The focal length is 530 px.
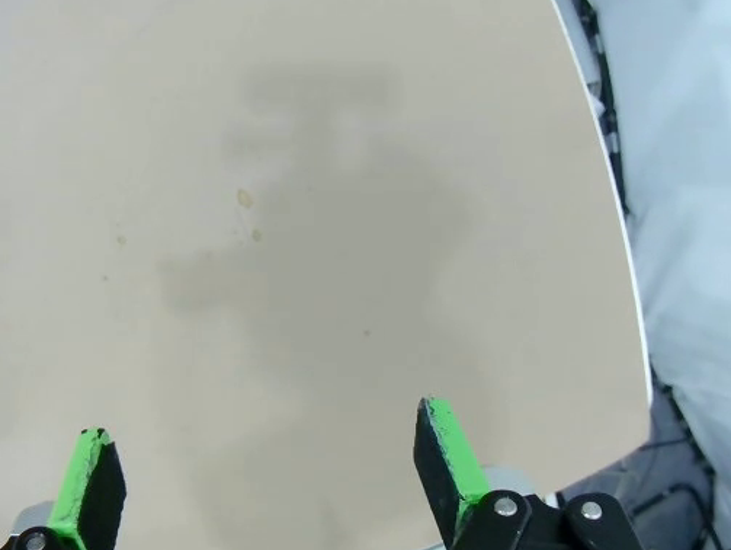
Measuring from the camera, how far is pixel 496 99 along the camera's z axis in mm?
301

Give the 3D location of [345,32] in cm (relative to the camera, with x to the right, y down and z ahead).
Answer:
(-1.1, -14.2, 29.0)

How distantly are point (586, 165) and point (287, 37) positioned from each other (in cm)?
19.8

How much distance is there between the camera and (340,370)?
333mm

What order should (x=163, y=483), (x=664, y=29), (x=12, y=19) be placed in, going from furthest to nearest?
1. (x=664, y=29)
2. (x=163, y=483)
3. (x=12, y=19)

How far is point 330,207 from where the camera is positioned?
1.022ft

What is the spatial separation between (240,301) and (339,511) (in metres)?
0.169

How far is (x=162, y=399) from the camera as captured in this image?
1.097 ft

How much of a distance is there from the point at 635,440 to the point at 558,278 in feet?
0.494

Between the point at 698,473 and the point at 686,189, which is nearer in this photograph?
the point at 686,189

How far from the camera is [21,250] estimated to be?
30.9cm

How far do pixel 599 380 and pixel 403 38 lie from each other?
259 millimetres

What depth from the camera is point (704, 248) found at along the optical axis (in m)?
1.066

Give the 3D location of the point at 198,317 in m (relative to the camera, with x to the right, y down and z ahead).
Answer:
(-0.106, 0.027, 0.323)

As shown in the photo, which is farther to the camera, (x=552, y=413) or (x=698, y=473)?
(x=698, y=473)

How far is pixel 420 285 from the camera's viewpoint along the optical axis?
1.060 ft

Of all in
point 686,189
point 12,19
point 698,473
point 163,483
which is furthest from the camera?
point 698,473

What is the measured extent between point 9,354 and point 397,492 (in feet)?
0.993

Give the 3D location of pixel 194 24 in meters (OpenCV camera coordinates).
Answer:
(-0.101, -0.153, 0.284)

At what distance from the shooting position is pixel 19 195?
30.1 cm

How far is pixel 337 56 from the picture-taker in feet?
0.961

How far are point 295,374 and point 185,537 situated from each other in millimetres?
171

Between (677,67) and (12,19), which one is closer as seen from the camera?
(12,19)
